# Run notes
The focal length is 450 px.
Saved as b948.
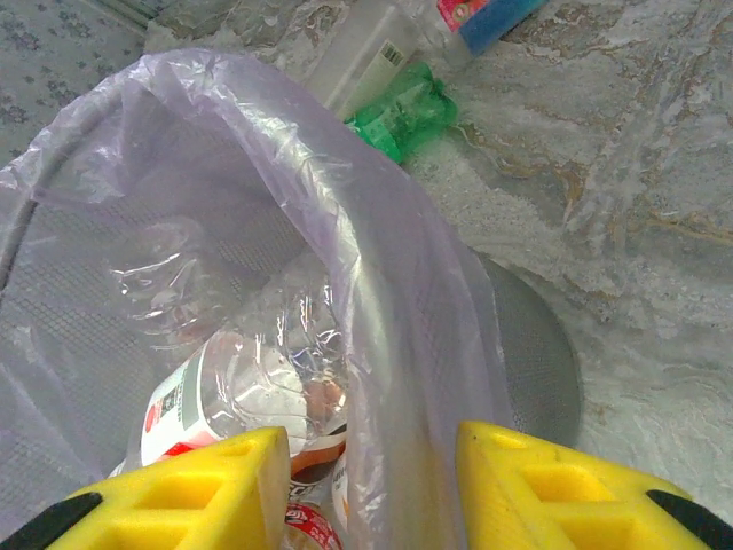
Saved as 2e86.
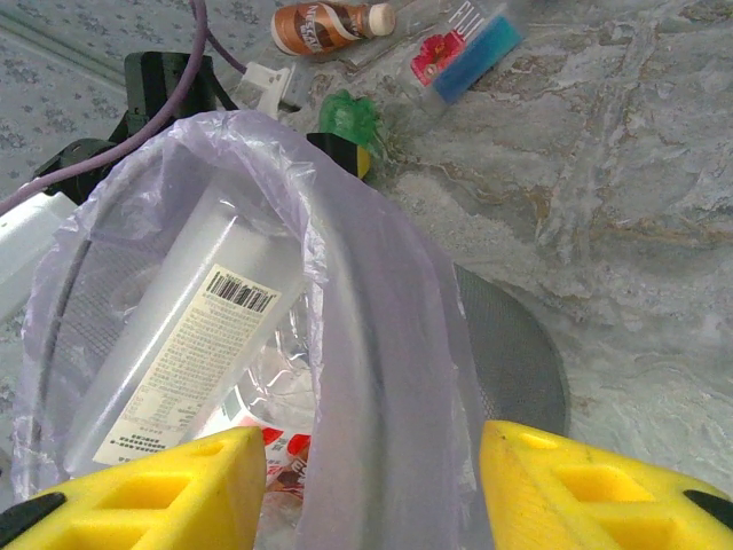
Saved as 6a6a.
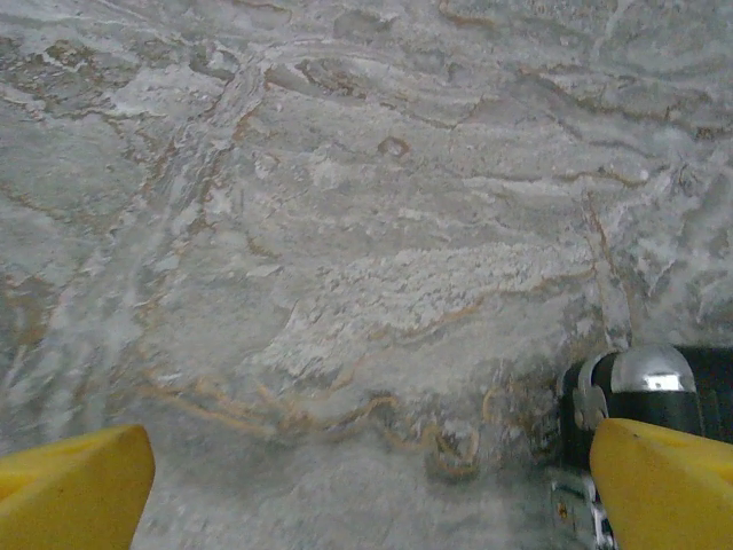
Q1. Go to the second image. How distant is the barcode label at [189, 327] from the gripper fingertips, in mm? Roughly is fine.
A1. Roughly 134 mm

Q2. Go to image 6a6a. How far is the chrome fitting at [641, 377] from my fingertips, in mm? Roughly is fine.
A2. Roughly 85 mm

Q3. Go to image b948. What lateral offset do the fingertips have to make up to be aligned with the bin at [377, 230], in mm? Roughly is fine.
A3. 1 mm to the right

